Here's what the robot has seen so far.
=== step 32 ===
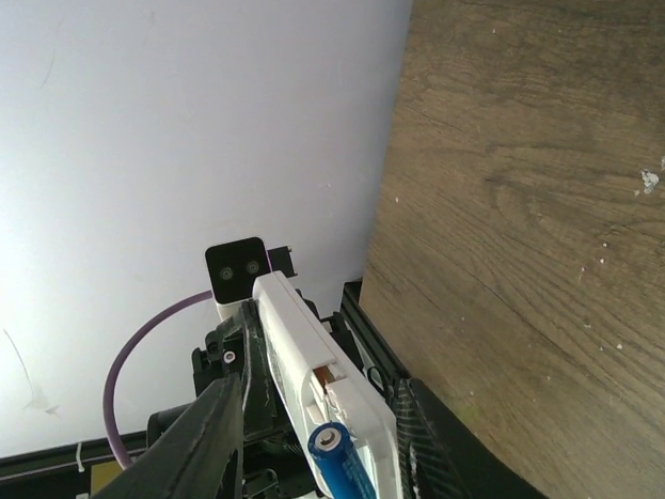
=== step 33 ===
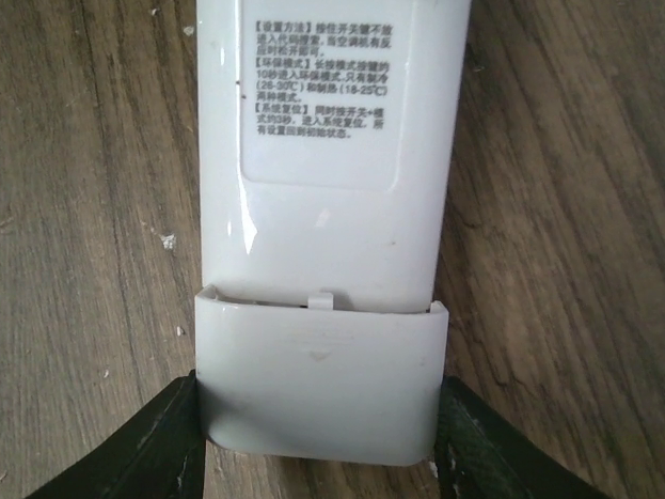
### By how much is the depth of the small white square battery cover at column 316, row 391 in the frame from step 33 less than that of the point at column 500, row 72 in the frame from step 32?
29.6 centimetres

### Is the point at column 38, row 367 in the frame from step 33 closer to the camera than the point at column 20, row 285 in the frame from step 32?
yep

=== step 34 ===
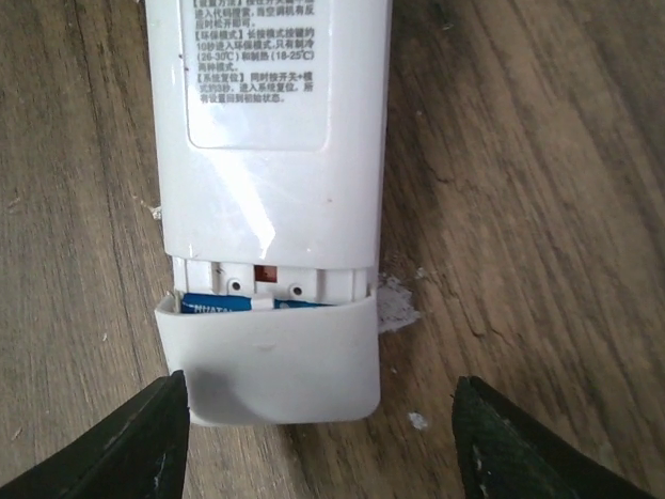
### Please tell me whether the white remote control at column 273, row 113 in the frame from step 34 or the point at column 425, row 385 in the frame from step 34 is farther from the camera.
the point at column 425, row 385 in the frame from step 34

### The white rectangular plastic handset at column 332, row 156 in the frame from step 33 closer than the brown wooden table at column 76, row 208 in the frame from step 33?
yep

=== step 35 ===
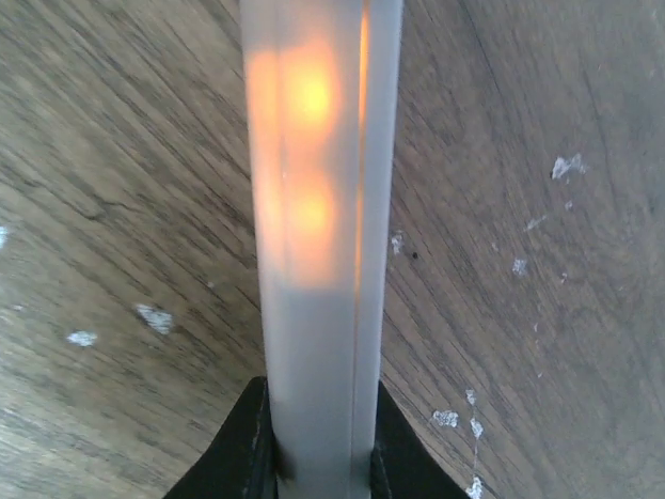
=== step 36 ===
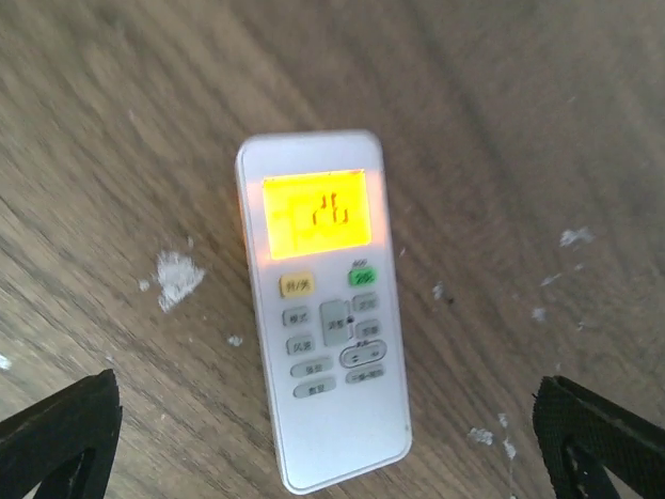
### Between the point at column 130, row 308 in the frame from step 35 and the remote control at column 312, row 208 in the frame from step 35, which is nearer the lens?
the remote control at column 312, row 208 in the frame from step 35

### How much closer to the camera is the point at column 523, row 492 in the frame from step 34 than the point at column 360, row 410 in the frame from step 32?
4.1 centimetres

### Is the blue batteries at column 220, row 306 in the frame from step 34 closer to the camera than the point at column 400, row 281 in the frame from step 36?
yep

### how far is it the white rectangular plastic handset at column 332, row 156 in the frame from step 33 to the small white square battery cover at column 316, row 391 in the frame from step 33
4.8 centimetres

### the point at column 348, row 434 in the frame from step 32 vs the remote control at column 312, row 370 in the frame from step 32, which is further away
the remote control at column 312, row 370 in the frame from step 32

